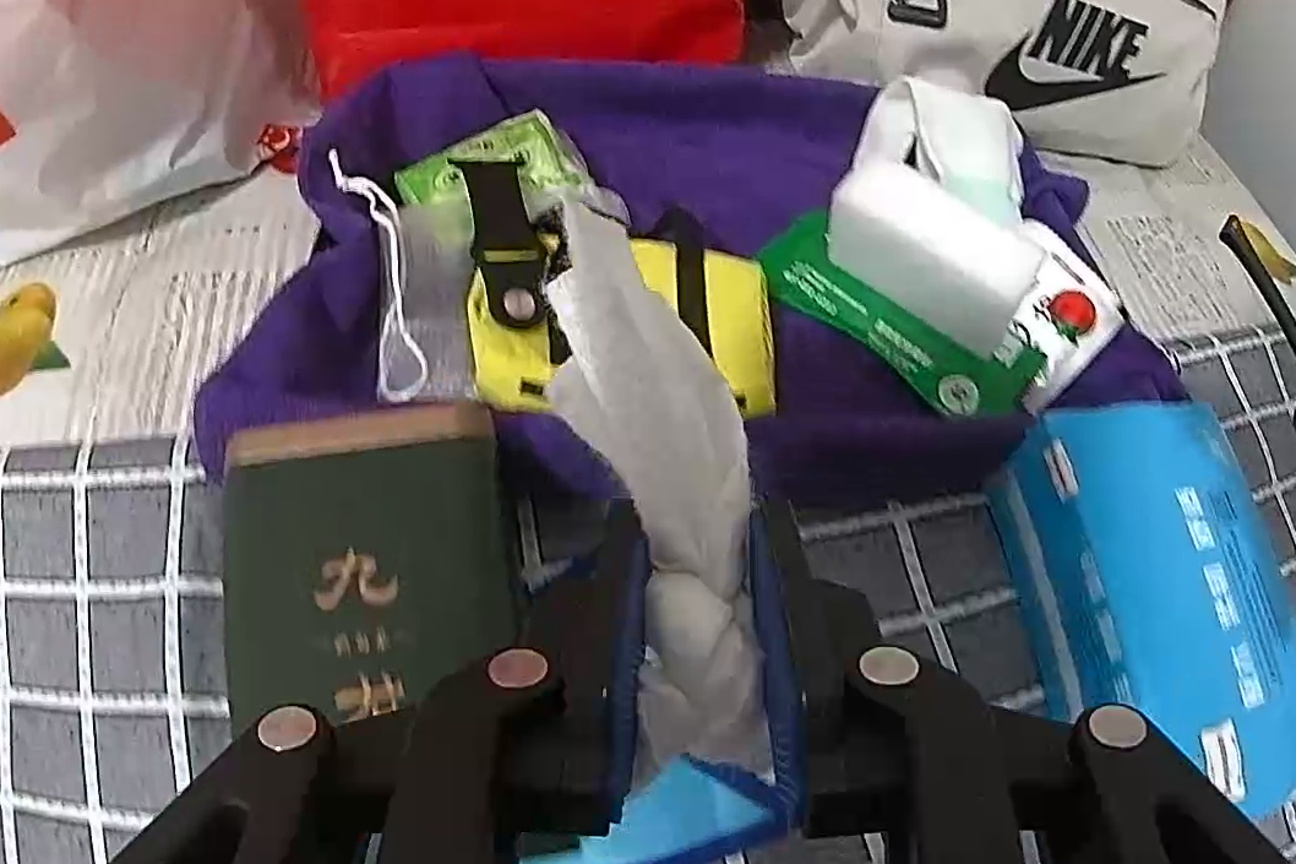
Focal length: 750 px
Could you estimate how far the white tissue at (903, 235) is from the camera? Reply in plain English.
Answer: About 26.6cm from the camera.
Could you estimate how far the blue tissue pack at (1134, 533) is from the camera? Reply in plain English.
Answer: It's roughly 20.2cm from the lens.
